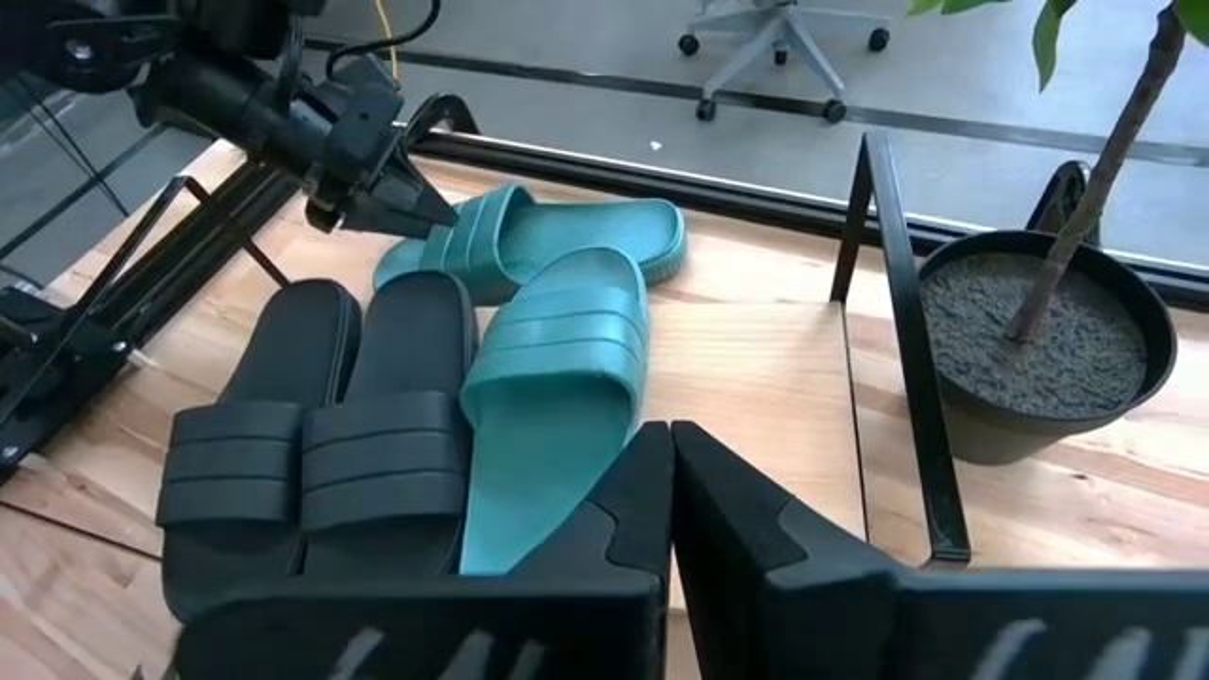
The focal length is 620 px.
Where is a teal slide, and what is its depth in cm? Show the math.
Location: (556, 380)
Opposite edges: (465, 410), (639, 410)
Span in pixels = 639 − 465 = 174 px
Physical span ≈ 9.9 cm
Distance = focal length × physical span / span in pixels = 620 × 9.9 / 174 = 35.3 cm
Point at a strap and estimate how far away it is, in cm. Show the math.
Location: (397, 435)
Opposite edges: (304, 448), (468, 430)
Span in pixels = √((468 − 304)² + (448 − 430)²) = 165 px
Physical span ≈ 8.9 cm
Distance = focal length × physical span / span in pixels = 620 × 8.9 / 165 = 33.4 cm
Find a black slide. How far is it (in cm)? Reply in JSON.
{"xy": [229, 492], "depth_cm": 33.6}
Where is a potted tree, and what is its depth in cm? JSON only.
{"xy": [1051, 331], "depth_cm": 32.6}
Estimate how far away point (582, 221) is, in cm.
52.4
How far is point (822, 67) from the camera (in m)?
2.07
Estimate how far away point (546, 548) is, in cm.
6.3
